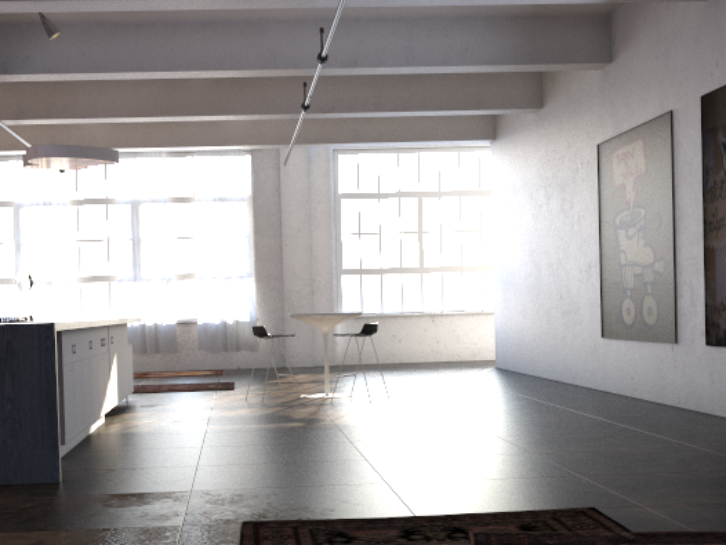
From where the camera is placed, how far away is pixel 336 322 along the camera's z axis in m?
13.7

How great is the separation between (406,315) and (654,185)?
9.99m

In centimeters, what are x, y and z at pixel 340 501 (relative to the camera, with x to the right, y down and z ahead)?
(-12, 118, 624)

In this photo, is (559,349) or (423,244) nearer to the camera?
(559,349)

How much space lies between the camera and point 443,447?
850cm

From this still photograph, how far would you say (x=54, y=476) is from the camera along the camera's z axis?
23.6ft

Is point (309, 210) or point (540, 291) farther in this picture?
point (309, 210)

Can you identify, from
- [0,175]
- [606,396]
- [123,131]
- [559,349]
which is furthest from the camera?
[0,175]

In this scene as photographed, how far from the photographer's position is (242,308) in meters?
20.9

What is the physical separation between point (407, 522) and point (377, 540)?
0.49 meters

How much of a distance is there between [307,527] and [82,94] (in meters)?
11.0

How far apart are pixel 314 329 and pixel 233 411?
9141 millimetres

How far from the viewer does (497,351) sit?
18.9m

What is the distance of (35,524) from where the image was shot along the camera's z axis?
574 centimetres

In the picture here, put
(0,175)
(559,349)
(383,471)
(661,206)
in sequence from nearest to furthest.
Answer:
(383,471) < (661,206) < (559,349) < (0,175)

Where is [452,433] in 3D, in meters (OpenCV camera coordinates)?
(0.69, 1.25, 9.41)

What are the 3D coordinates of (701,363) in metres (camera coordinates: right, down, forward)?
(2.92, 0.79, 10.67)

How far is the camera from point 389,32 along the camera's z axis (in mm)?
12816

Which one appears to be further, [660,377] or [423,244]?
[423,244]

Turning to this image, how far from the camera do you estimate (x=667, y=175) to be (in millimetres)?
11430

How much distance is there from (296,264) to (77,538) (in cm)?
1570

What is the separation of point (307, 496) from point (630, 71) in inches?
292

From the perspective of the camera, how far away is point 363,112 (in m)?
15.7
